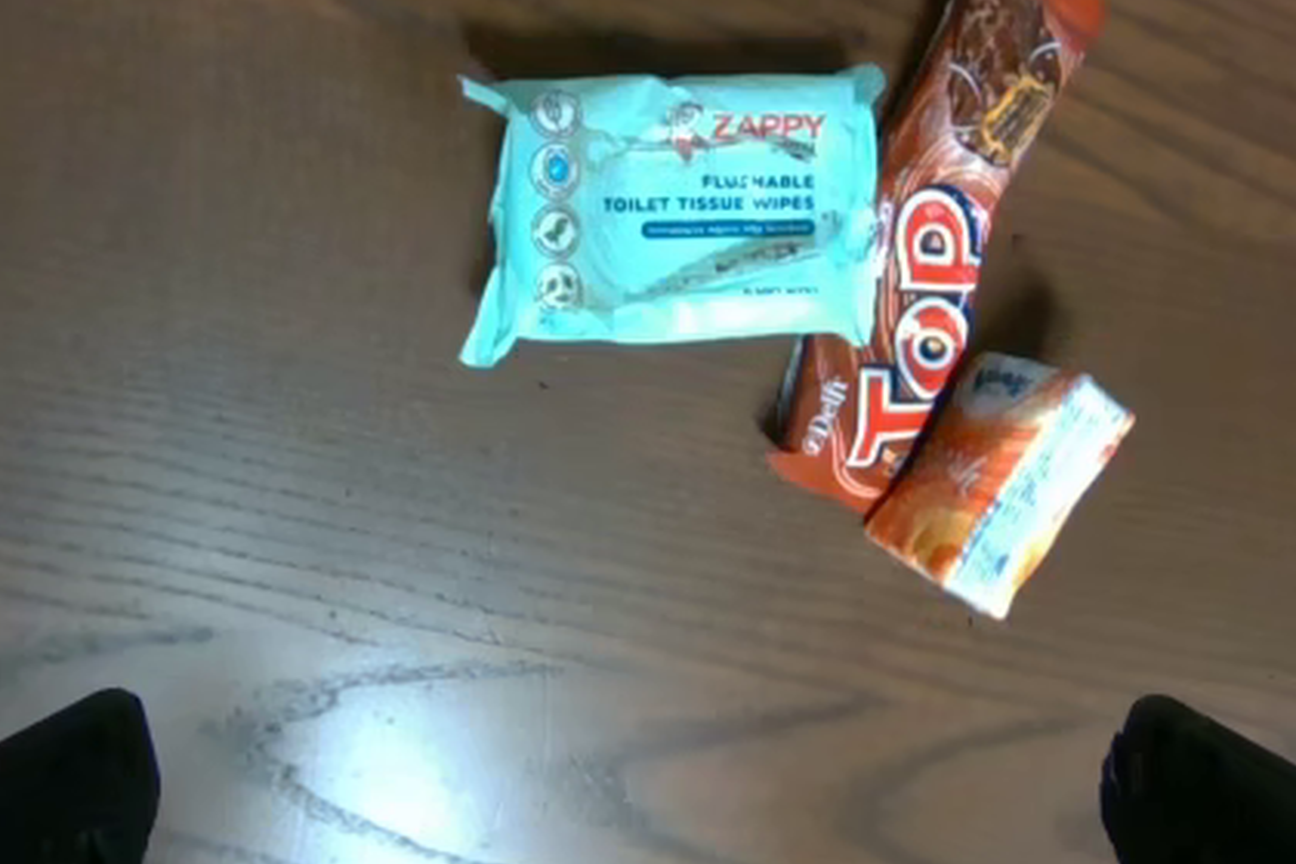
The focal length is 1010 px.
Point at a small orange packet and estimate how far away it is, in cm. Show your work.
Location: (1019, 445)
Endpoints: (930, 576), (1067, 370)
Size in the image = √((1067 - 930)² + (576 - 370)²) = 247 px
Physical size ≈ 7.1 cm
Depth = focal length · physical size / size in the image = 1010 · 7.1 / 247 = 29.0 cm
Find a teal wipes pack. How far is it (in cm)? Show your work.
Location: (689, 183)
Endpoints: (493, 223), (872, 208)
Size in the image = √((872 - 493)² + (223 - 208)²) = 379 px
Physical size ≈ 10.8 cm
Depth = focal length · physical size / size in the image = 1010 · 10.8 / 379 = 28.8 cm
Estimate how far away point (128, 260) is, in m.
0.275
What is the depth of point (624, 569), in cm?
32.1
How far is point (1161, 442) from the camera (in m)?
0.356
